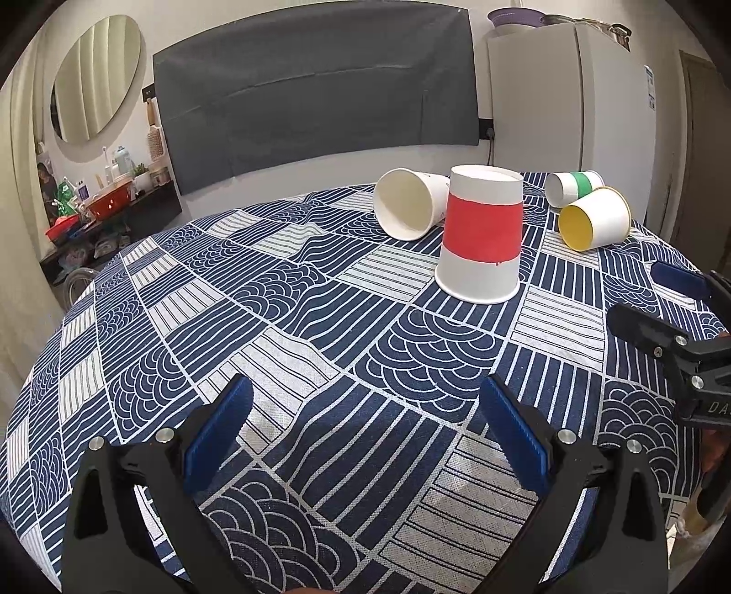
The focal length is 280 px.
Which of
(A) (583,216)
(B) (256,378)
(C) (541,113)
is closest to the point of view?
(B) (256,378)

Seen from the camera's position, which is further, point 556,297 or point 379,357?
point 556,297

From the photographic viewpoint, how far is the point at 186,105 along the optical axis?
25.78 inches

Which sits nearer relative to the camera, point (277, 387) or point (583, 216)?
point (277, 387)

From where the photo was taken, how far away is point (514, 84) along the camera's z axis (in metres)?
0.667

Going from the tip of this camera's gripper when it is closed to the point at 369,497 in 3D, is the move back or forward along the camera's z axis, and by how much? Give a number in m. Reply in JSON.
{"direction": "back", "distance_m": 0.029}

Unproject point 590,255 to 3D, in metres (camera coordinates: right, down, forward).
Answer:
(0.257, -0.049, 0.241)

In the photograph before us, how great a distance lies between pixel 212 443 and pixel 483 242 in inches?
7.38

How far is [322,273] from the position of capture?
0.252 m

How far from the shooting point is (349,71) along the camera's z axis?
0.707 m

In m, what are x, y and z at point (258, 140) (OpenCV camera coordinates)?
(-0.359, -0.534, 0.795)

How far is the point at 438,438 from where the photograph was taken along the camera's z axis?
12.2 cm

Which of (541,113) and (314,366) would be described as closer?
(314,366)

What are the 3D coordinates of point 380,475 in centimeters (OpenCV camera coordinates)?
(0.7, 8.1, 11.0)

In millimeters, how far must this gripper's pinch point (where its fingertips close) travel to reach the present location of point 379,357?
40

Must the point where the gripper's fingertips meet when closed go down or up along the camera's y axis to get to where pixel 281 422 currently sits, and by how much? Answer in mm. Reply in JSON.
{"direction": "down", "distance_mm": 32}

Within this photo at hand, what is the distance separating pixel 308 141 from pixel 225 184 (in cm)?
33.1

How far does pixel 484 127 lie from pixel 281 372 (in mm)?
1148

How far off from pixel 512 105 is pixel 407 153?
45.1 cm

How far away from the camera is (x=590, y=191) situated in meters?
0.300

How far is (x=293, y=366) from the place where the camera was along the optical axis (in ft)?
0.554

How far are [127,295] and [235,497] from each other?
0.320 m

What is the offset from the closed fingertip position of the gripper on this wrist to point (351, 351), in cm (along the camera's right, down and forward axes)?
(-0.8, -0.2, 4.5)

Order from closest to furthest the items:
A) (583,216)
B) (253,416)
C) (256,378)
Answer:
1. (253,416)
2. (256,378)
3. (583,216)

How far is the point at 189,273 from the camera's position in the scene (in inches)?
11.47

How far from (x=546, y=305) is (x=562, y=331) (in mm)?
30

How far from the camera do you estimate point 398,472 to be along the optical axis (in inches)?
4.35
